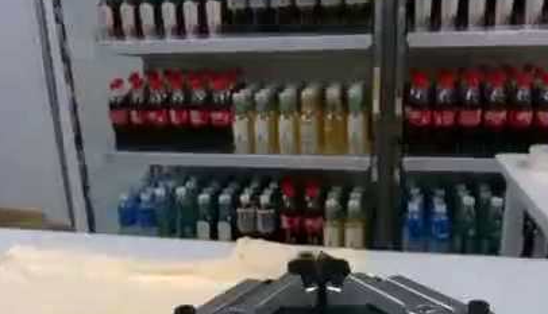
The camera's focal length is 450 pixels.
Depth estimate for point (x=450, y=179), please.
=> 1.47m
Quick one: depth of point (x=42, y=186)?
=> 2.45m
Which object lies further away from the lens, point (x=4, y=20) or point (x=217, y=154)?
=> point (x=4, y=20)
I need to know: is point (x=123, y=24) over 2.2m from the camera? Return a boolean.
=> false
What depth does the camera see point (x=419, y=69) at?
=> 1.40m
Point (x=108, y=14) is how far from the camera?
=> 1.49m
